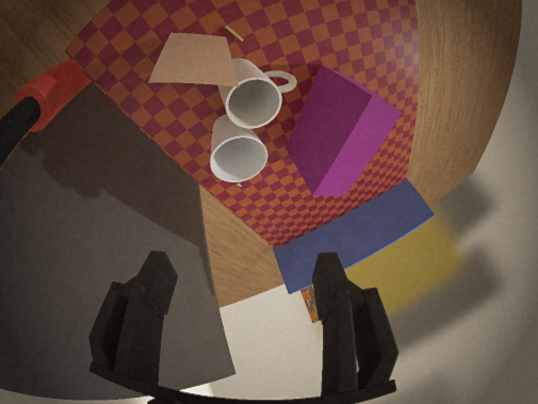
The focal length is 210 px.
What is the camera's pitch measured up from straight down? 53°.
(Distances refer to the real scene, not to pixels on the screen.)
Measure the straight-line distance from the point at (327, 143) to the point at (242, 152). 0.15 m.
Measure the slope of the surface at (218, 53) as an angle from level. 78°.
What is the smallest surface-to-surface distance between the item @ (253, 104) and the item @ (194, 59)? 0.01 m.
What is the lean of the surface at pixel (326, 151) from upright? 0°.
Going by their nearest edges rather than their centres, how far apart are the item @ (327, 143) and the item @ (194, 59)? 0.17 m.
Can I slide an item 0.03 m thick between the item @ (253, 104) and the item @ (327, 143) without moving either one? Yes.
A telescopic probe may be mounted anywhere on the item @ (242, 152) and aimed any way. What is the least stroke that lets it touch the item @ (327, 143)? 0.08 m.
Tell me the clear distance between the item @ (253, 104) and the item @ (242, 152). 0.02 m.
